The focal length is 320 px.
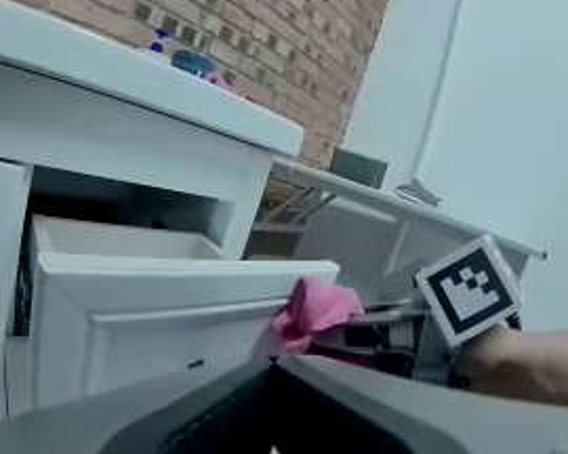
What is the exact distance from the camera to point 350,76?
1.29 metres

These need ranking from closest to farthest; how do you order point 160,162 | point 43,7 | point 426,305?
point 426,305, point 160,162, point 43,7

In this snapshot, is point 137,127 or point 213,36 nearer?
point 137,127

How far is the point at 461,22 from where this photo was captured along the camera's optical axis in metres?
1.07

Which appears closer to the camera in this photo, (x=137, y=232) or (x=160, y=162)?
(x=160, y=162)

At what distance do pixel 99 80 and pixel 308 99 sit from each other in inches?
40.03

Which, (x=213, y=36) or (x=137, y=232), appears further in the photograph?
(x=213, y=36)

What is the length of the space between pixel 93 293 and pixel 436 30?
60.08 inches

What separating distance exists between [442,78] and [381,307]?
3.850 ft

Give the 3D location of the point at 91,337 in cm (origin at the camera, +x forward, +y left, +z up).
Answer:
(17.6, 11.9, -7.2)

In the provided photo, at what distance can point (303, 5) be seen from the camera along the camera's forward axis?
97.5cm

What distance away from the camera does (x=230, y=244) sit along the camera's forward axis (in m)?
0.52

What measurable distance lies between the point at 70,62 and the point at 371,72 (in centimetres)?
136.7

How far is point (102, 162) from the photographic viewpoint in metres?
0.33

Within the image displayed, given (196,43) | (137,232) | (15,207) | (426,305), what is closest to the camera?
(426,305)

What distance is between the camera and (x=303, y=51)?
41.69 inches

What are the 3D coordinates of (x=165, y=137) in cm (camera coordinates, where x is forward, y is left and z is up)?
(37.0, 14.9, 11.1)

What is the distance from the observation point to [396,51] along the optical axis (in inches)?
49.58

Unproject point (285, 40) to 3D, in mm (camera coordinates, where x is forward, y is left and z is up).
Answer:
(986, -11, 642)

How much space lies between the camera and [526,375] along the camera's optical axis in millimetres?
208

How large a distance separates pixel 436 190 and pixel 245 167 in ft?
3.08

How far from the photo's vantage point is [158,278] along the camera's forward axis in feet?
0.65

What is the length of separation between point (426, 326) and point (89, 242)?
40.3 cm
